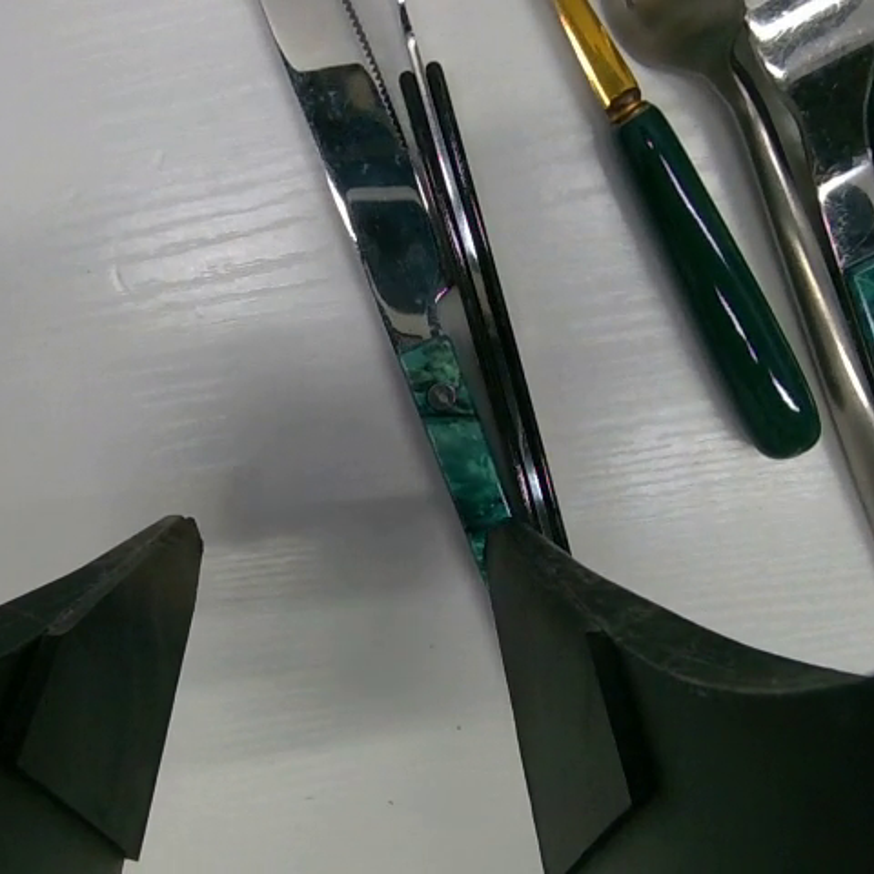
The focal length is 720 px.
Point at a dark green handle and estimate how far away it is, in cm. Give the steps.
Location: (700, 274)
Endpoints: (636, 110), (799, 454)
Span in the image = √((799 − 636)² + (454 − 110)²) = 381 px
Real span ≈ 8.0 cm
Distance = focal length × real span ÷ span in the image = 720 × 8.0 ÷ 381 = 15.1 cm
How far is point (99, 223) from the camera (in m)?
0.151
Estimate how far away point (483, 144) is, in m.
0.144
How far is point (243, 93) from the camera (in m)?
0.143
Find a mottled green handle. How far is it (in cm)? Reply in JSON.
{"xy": [459, 441], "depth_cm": 15.8}
